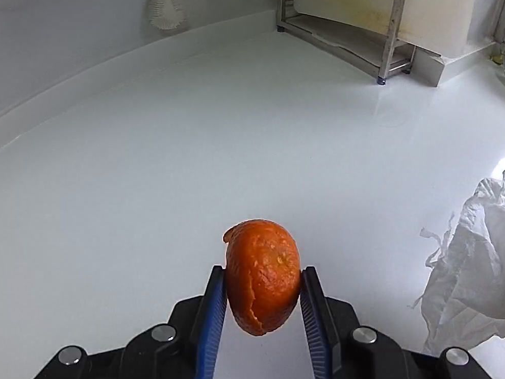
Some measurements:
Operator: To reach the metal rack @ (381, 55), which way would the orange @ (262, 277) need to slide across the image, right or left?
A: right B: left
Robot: A
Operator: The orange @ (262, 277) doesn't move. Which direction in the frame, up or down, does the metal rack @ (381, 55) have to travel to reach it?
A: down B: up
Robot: A
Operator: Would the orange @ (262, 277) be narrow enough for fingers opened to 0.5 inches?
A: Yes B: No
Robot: B
